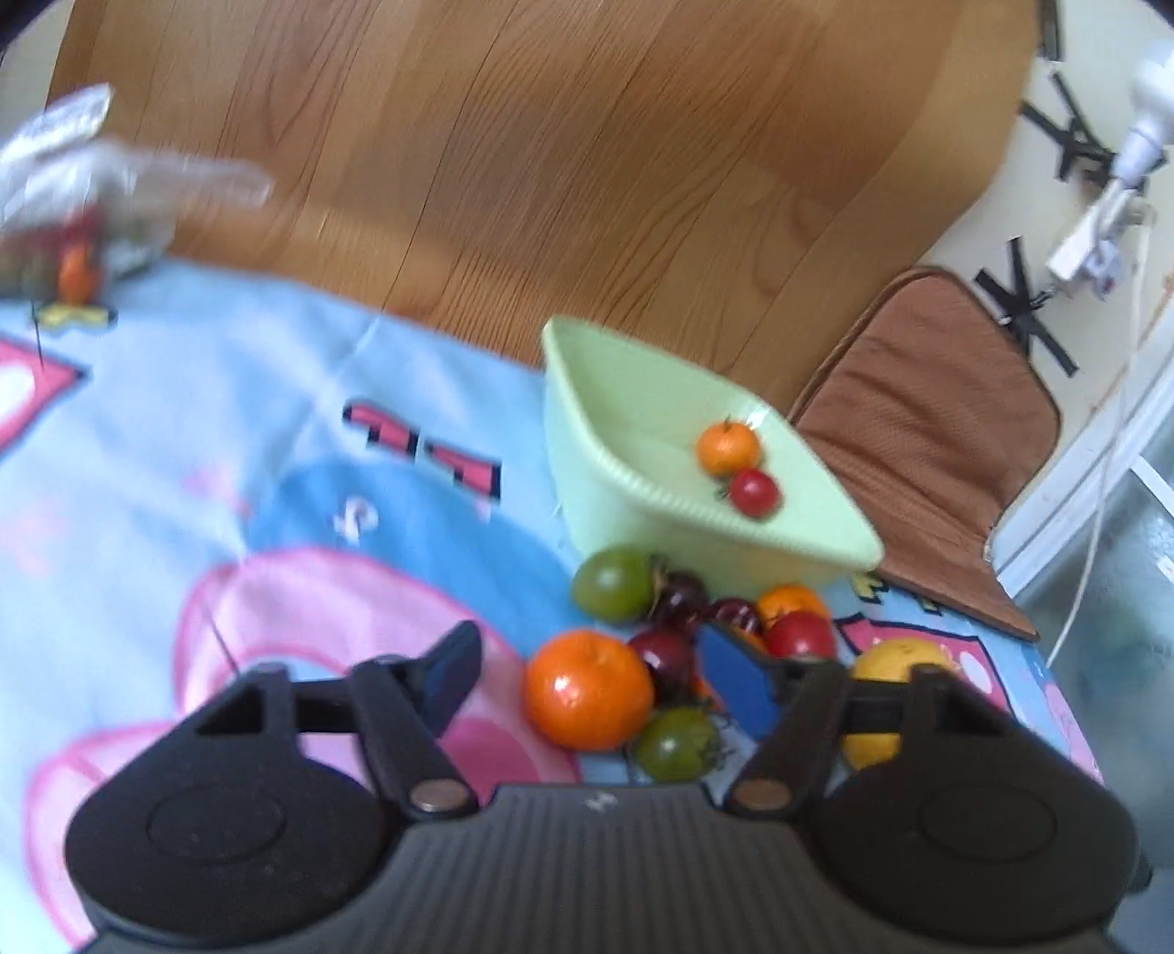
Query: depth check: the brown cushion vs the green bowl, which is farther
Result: the brown cushion
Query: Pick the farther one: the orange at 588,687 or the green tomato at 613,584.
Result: the green tomato
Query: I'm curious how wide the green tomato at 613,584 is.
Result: around 30 millimeters
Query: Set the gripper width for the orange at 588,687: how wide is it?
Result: around 39 millimeters
